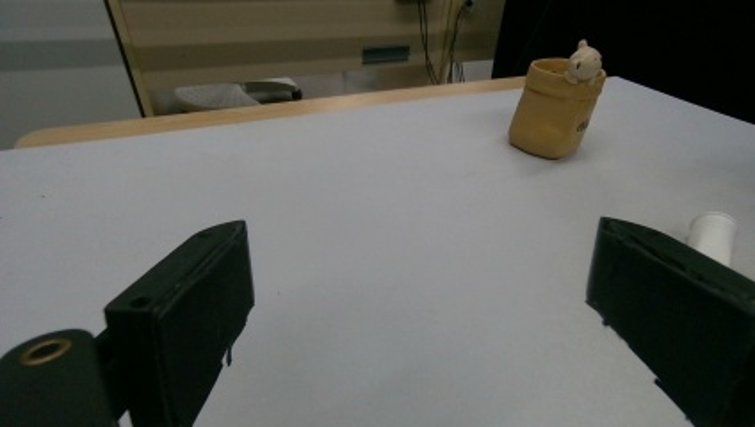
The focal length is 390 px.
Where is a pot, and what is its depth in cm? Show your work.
Pixel: (554, 107)
Endpoints: (524, 86), (593, 109)
Span in the image = √((593 - 524)² + (109 - 86)²) = 73 px
Actual span ≈ 6.7 cm
Distance from the camera = focal length × actual span / span in the image = 390 × 6.7 / 73 = 35.8 cm
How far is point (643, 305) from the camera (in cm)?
7.5
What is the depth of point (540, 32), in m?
1.28
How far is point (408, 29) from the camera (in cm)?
154.8
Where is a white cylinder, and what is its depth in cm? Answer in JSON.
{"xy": [711, 235], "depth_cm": 25.5}
